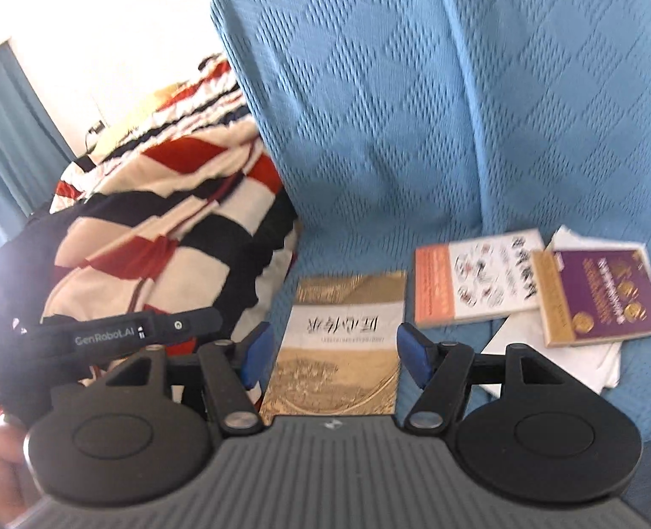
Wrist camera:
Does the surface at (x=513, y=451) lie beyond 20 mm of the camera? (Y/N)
Y.
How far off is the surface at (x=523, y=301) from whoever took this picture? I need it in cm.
Roughly 35.9 cm.
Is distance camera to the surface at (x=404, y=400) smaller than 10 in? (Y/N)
N.
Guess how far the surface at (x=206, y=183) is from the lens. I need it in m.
Roughly 0.559 m.
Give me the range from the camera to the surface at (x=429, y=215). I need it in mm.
Roughly 516 mm.
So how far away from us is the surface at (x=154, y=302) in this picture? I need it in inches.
Roughly 16.4 in.
